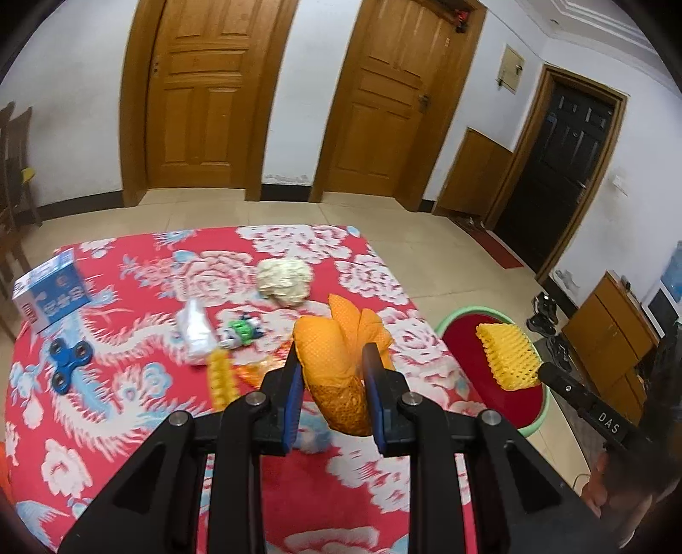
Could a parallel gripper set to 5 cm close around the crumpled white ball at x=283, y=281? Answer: No.
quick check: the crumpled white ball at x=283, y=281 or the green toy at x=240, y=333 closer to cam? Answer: The green toy.
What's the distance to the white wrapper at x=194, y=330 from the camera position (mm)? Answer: 216 mm.
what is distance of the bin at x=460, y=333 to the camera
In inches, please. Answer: 17.3 in.
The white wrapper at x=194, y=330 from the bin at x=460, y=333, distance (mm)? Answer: 426 mm.
